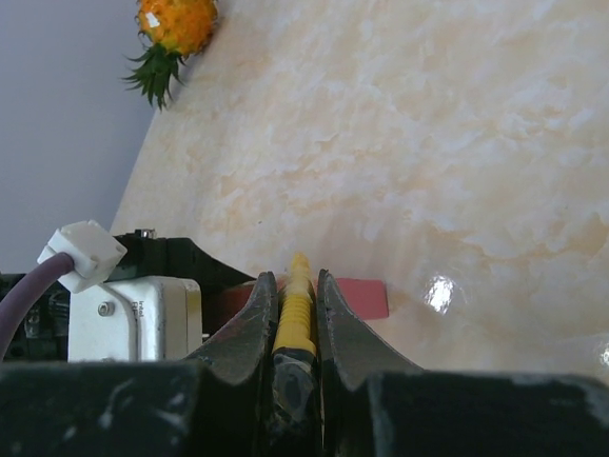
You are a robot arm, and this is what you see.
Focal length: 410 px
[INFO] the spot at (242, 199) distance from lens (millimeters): 431
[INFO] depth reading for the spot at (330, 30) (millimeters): 400
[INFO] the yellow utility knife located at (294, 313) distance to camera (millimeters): 109
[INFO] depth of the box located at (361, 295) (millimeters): 261
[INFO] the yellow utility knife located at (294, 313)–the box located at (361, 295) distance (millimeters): 158
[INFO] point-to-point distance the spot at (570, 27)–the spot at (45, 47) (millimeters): 707
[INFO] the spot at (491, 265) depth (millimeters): 226
